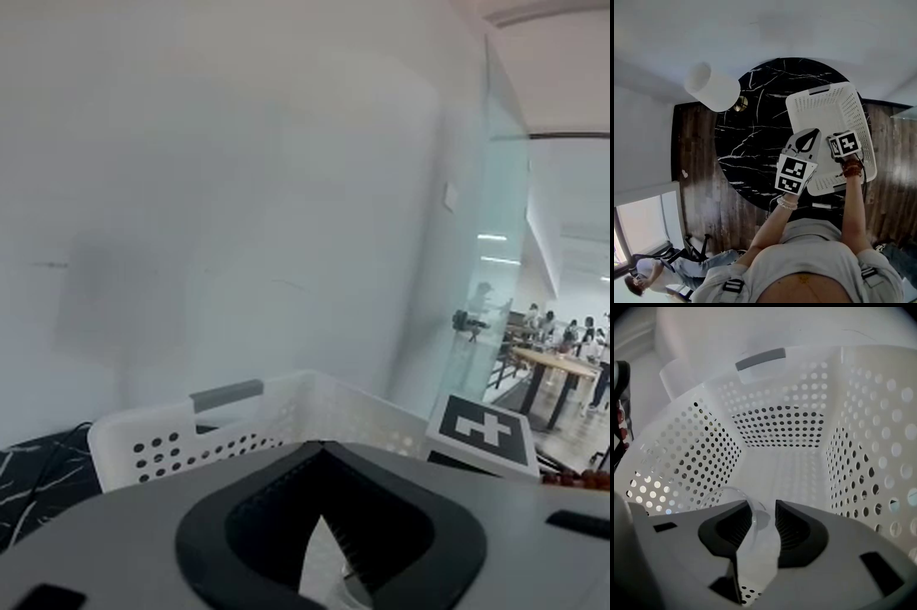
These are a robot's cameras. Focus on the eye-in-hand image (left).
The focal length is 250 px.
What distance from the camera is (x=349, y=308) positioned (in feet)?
2.203

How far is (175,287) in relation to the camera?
431 millimetres

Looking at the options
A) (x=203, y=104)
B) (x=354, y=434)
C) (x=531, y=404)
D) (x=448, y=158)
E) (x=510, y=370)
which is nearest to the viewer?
(x=354, y=434)

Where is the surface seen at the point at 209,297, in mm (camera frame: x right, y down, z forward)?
(-181, -15, 470)

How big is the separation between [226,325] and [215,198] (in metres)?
0.245

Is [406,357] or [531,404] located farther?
[531,404]

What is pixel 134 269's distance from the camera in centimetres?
38.9

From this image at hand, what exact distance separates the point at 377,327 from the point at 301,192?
1.496ft

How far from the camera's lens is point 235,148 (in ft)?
1.417

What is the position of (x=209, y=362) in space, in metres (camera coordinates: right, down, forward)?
(-0.196, 0.116, 0.489)

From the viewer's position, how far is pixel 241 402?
24.8 cm

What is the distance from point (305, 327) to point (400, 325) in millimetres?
394

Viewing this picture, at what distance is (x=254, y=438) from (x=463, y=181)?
1.144 meters

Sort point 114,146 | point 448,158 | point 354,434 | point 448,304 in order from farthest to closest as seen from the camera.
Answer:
point 448,304 → point 448,158 → point 114,146 → point 354,434

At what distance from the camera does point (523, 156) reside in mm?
1116

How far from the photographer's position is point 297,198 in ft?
1.719

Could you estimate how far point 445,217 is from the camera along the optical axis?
2.767ft

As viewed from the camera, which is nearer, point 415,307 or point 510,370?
point 415,307

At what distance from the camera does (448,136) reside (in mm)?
770

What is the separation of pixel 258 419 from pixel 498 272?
1397 millimetres

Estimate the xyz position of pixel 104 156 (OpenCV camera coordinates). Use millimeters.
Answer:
(-326, -242, 321)

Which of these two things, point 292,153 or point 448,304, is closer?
point 292,153

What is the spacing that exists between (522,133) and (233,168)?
1.767 m
